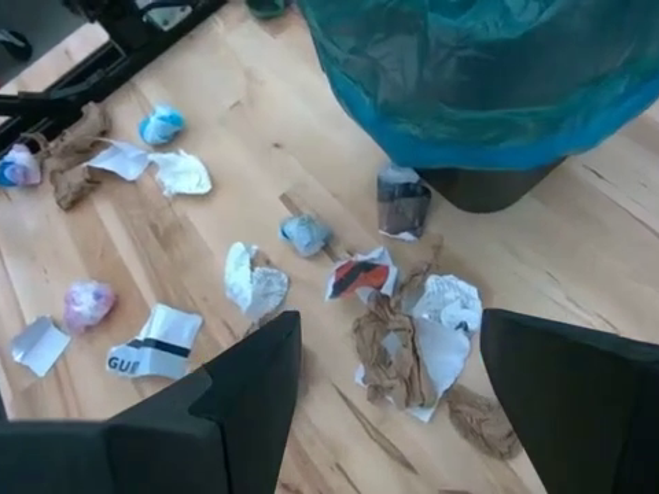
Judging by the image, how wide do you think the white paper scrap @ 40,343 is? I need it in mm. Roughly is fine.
52
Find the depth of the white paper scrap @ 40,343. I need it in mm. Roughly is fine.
475
